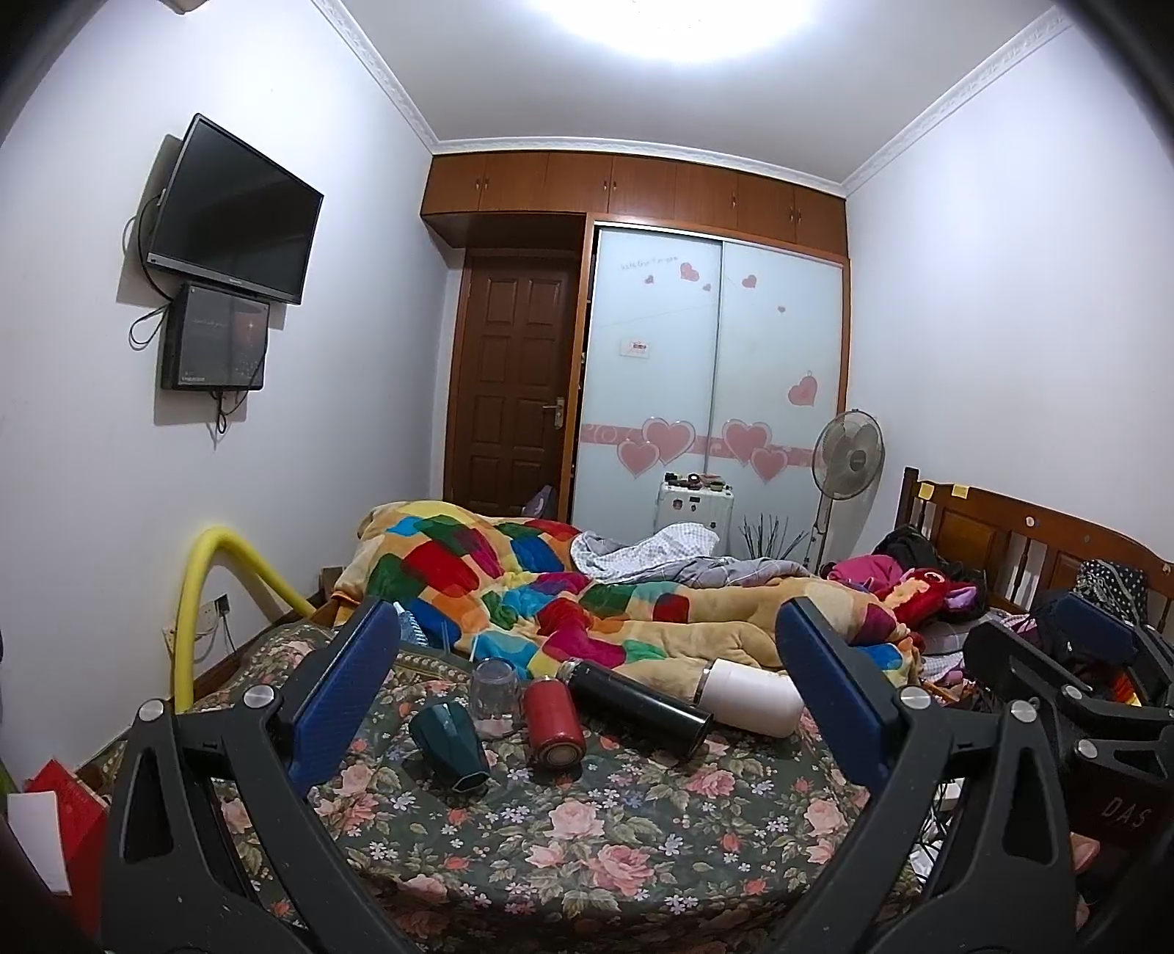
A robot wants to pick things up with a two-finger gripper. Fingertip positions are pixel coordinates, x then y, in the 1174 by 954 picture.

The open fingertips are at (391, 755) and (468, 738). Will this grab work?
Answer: No

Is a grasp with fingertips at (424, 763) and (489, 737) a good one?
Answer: Yes

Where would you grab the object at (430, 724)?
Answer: [[415, 757], [490, 735]]

